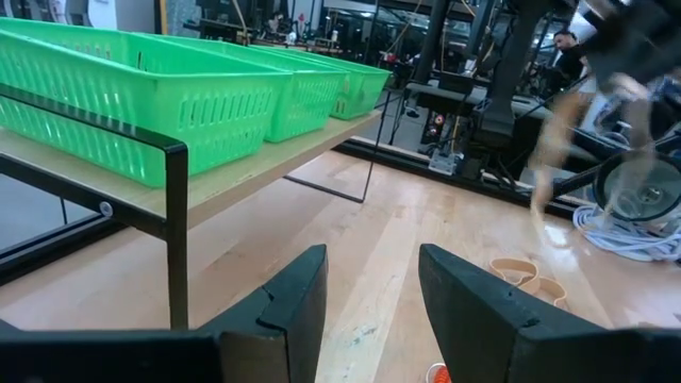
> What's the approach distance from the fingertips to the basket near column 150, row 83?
around 4.5 cm
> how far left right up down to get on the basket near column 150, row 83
left 8.6 cm; up 5.1 cm
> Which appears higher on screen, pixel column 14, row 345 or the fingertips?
the fingertips
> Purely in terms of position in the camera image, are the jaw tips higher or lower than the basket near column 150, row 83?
lower
